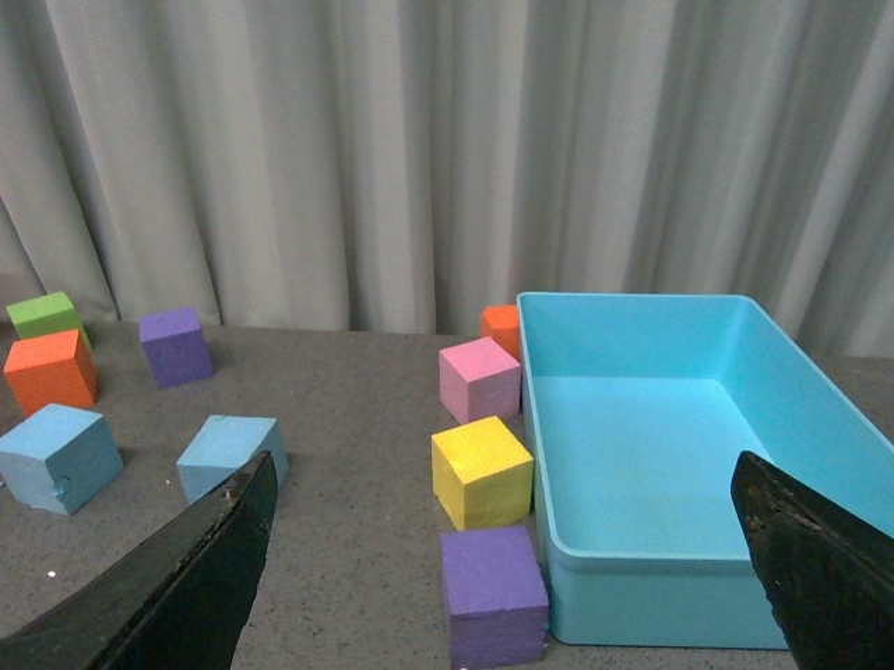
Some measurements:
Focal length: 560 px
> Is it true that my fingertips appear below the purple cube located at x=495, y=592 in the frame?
No.
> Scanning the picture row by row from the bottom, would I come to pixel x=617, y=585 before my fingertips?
Yes.
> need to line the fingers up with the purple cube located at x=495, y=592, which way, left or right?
Should be right.
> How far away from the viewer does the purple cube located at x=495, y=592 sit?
The purple cube located at x=495, y=592 sits about 32.2 cm away.
